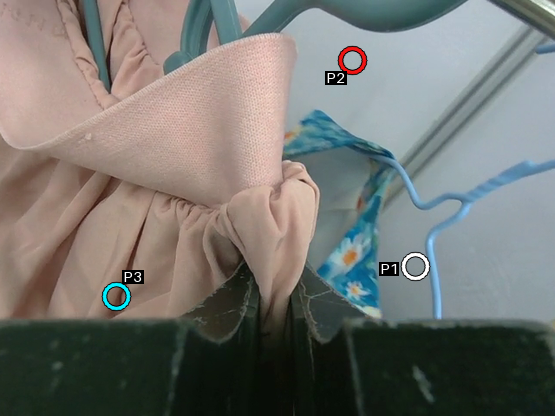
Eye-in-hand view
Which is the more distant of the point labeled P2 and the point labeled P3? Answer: The point labeled P2 is deeper.
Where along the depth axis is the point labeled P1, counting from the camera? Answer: Around 58 cm.
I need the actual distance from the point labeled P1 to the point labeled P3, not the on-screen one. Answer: I'd say 51 cm.
